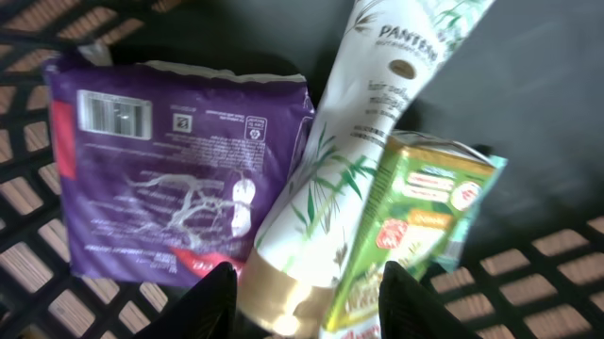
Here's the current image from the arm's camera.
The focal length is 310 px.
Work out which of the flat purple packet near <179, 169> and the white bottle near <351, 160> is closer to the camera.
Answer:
the white bottle
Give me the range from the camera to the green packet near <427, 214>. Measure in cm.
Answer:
15 cm
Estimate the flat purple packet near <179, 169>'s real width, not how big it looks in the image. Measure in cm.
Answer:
11 cm
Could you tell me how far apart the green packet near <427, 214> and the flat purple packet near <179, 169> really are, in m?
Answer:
0.12 m
